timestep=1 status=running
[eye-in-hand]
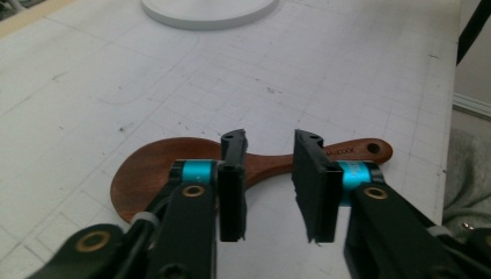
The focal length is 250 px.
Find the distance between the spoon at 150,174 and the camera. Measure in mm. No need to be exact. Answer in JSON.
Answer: {"value_mm": 189}
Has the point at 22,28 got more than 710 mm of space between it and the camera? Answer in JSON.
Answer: {"value": false}
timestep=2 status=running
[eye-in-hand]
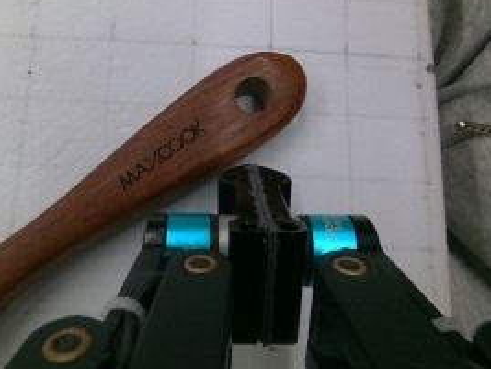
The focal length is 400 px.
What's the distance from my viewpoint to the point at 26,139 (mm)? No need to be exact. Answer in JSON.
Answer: {"value_mm": 109}
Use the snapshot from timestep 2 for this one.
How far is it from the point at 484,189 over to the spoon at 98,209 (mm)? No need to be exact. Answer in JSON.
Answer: {"value_mm": 184}
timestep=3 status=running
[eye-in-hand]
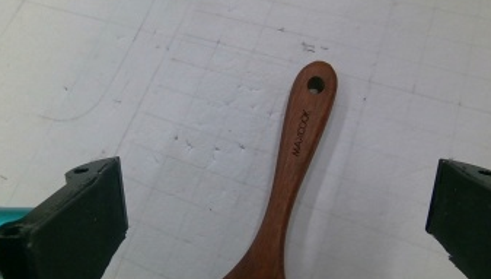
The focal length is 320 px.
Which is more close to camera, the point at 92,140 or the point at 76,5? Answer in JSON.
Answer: {"value": "point at 92,140"}
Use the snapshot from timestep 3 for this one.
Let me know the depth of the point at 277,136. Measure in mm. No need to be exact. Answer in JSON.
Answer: {"value_mm": 177}
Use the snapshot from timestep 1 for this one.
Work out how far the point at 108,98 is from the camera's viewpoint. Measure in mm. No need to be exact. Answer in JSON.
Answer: {"value_mm": 251}
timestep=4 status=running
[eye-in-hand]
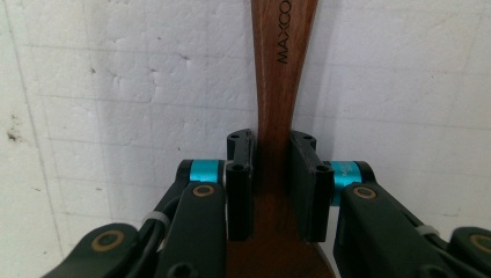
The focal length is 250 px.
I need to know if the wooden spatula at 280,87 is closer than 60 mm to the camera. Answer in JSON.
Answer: {"value": false}
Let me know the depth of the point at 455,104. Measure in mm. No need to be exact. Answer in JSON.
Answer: {"value_mm": 97}
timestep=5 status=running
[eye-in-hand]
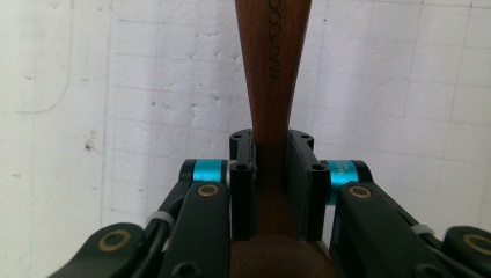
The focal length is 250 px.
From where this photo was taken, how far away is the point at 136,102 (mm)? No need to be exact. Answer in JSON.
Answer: {"value_mm": 153}
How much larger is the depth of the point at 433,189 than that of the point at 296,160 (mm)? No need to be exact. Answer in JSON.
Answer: {"value_mm": 54}
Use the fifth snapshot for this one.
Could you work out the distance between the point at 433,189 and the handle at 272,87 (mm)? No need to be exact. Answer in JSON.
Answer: {"value_mm": 121}
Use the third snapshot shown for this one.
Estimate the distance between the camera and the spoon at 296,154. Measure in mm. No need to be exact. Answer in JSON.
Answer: {"value_mm": 159}
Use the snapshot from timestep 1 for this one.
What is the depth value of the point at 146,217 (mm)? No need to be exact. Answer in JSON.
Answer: {"value_mm": 64}
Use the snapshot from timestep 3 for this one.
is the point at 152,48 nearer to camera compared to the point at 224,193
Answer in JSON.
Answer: {"value": false}
